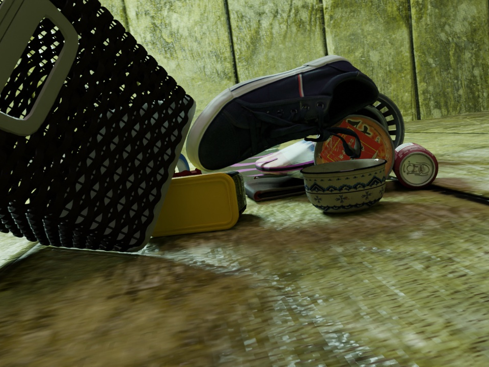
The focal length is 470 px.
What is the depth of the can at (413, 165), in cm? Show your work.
Edges: (415, 143), (415, 188)
Actual size parallel to the image plane ≈ 7.2 cm
Size in the image = 188 − 143 = 45 px
Depth = focal length × actual size ÷ size in the image = 470 × 7.2 ÷ 45 = 75.2 cm
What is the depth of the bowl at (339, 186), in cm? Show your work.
Edges: (305, 191), (385, 181)
Actual size parallel to the image plane ≈ 10.9 cm
Size in the image = √((385 − 305)² + (191 − 181)²) = 81 px
Depth = focal length × actual size ÷ size in the image = 470 × 10.9 ÷ 81 = 63.2 cm
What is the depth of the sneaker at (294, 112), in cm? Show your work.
Edges: (186, 145), (376, 85)
Actual size parallel to the image plane ≈ 27.2 cm
Size in the image = √((376 − 186)² + (145 − 85)²) = 199 px
Depth = focal length × actual size ÷ size in the image = 470 × 27.2 ÷ 199 = 64.2 cm
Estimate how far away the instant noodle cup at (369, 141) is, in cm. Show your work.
Edges: (315, 144), (394, 159)
Actual size parallel to the image plane ≈ 13.2 cm
Size in the image = √((394 − 315)² + (159 − 144)²) = 80 px
Depth = focal length × actual size ÷ size in the image = 470 × 13.2 ÷ 80 = 77.5 cm
